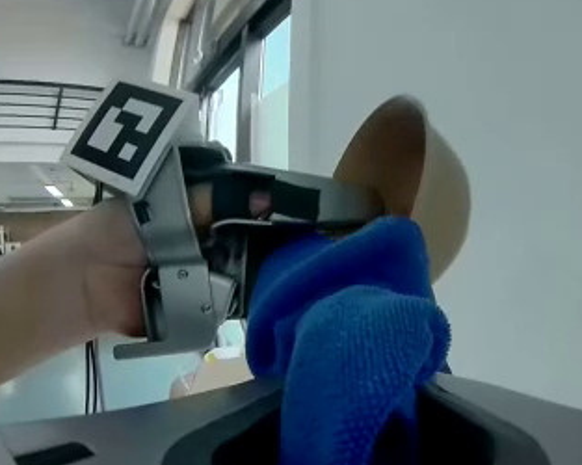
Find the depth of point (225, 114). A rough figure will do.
It's about 207 centimetres away.
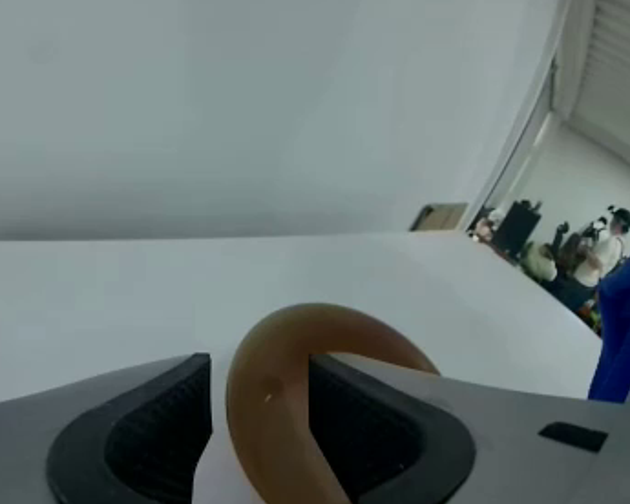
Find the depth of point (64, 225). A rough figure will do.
It's about 21 centimetres away.
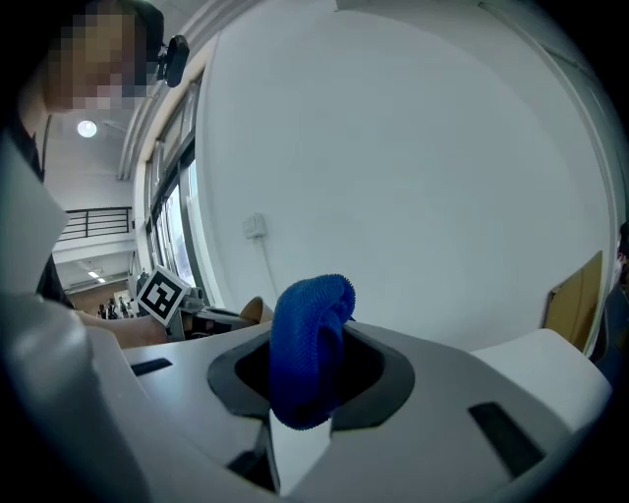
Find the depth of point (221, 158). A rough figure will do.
It's about 61 centimetres away.
